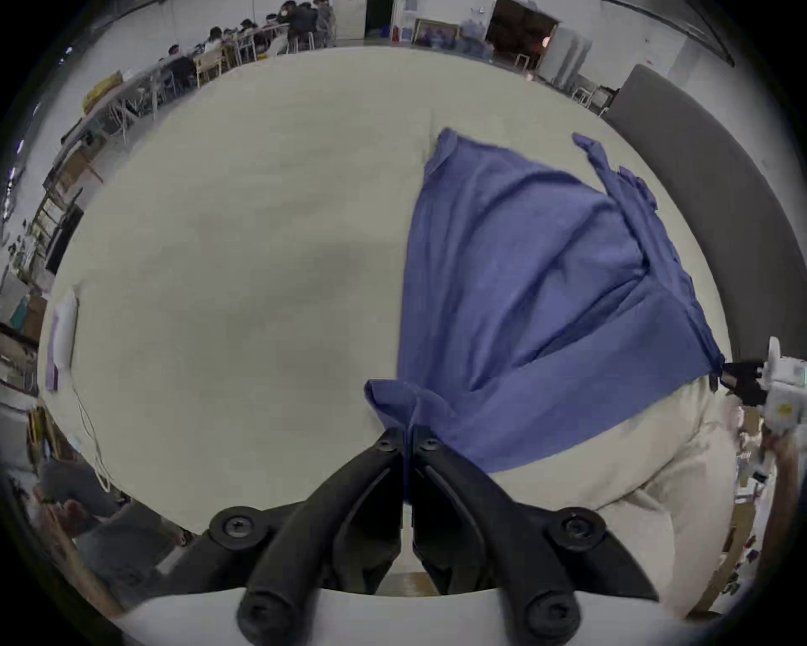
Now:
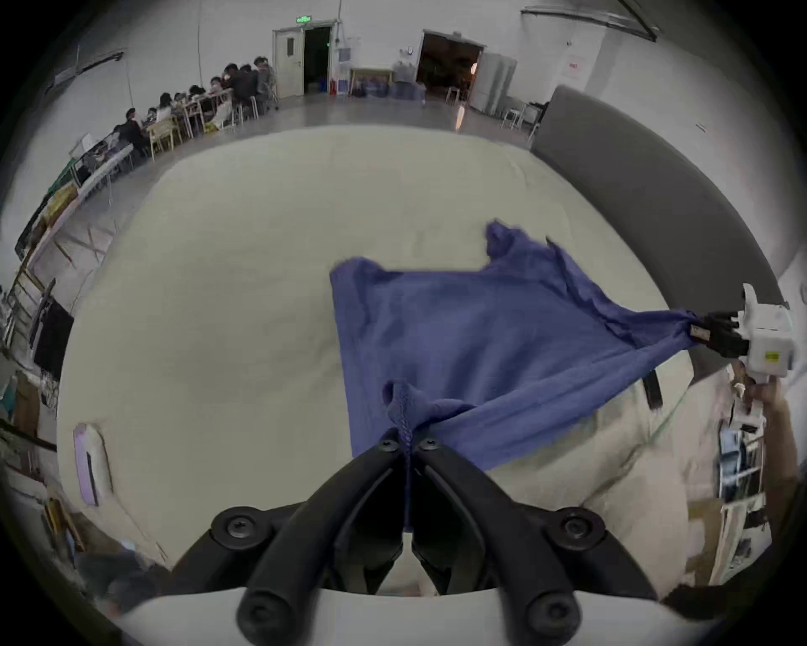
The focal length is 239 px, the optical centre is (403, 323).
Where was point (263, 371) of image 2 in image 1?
[307, 189]
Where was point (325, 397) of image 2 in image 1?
[396, 223]
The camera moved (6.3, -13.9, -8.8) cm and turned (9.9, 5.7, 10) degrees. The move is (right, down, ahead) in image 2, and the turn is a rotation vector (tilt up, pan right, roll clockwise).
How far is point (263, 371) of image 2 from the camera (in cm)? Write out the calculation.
In image 1: (307, 189)
Lens distortion: too large to triangulate
Depth by eye: about 28.6 cm
